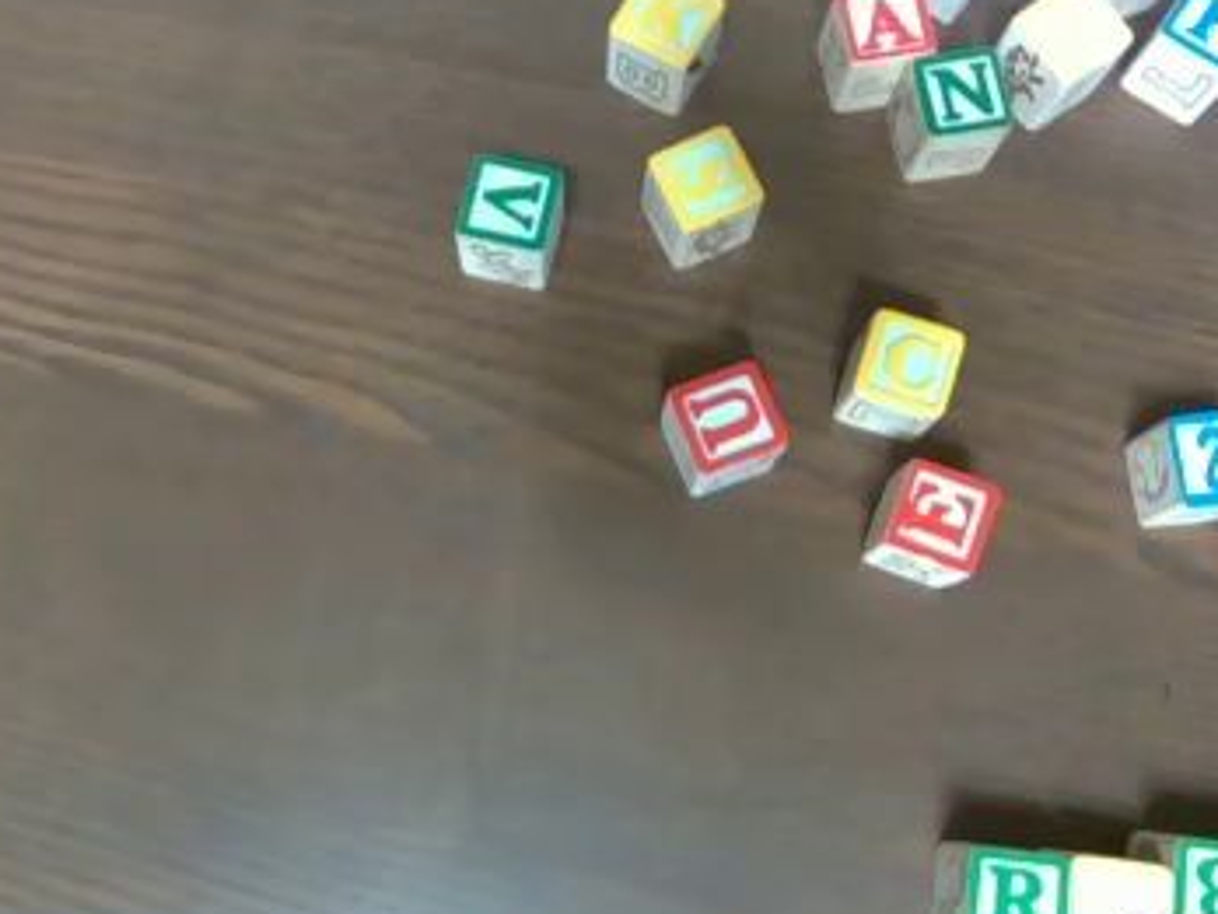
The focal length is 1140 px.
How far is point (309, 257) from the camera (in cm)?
40.4
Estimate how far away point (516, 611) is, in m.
0.381
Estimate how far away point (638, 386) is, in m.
0.391
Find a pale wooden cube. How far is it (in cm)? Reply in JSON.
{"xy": [1118, 887], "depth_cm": 33.1}
